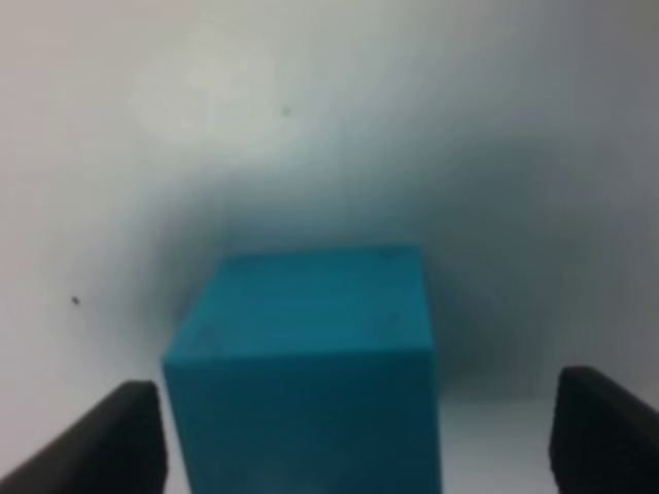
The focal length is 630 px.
* **the blue cube at (309, 360) depth:** 9.1 centimetres
* **camera range to the point at (507, 45):** 10.4 centimetres
* **direct distance the blue cube at (309, 360)–the point at (492, 128):** 5.1 centimetres
* **est. distance the point at (507, 45) to the point at (208, 63):** 4.9 centimetres
